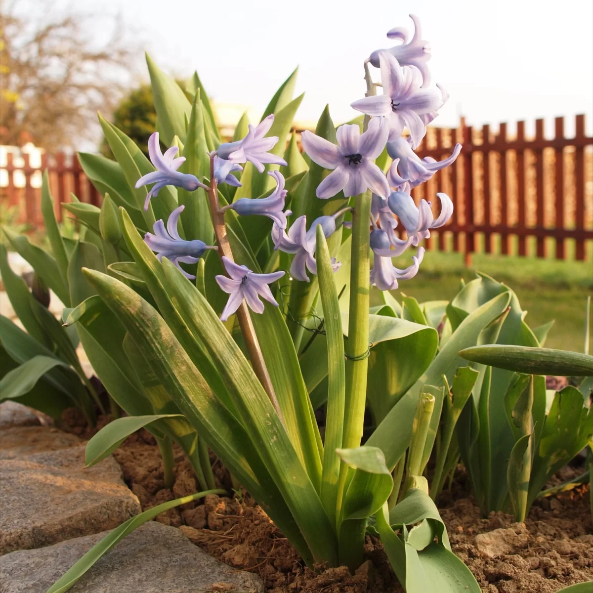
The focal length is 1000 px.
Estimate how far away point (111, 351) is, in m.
0.787
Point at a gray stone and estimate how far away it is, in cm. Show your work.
Position in the image: (502, 540)
Opposite edges: (477, 547), (528, 533)
Size in the image = √((528 - 477)² + (547 - 533)²) = 53 px
True size ≈ 3.7 cm
Distance from the camera = focal length × true size / size in the image = 1000 × 3.7 / 53 = 69.8 cm
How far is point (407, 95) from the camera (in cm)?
57.9
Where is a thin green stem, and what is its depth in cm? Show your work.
Position in the image: (356, 332)
Opposite edges: (340, 506), (365, 192)
Size in the image = √((365 - 340)² + (506 - 192)²) = 315 px
True size ≈ 19.6 cm
Distance from the camera = focal length × true size / size in the image = 1000 × 19.6 / 315 = 62.2 cm
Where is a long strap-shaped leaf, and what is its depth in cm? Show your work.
Position in the image: (258, 416)
Opposite edges: (165, 260), (334, 561)
Size in the image = √((334 - 165)² + (561 - 260)²) = 345 px
True size ≈ 20.7 cm
Distance from the camera = focal length × true size / size in the image = 1000 × 20.7 / 345 = 60.0 cm
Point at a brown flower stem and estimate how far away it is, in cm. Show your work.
Position in the image: (243, 308)
Opposite edges: (210, 158), (283, 421)
Size in the image = √((283 - 210)² + (421 - 158)²) = 273 px
True size ≈ 17.0 cm
Distance from the camera = focal length × true size / size in the image = 1000 × 17.0 / 273 = 62.3 cm
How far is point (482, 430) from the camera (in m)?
0.749
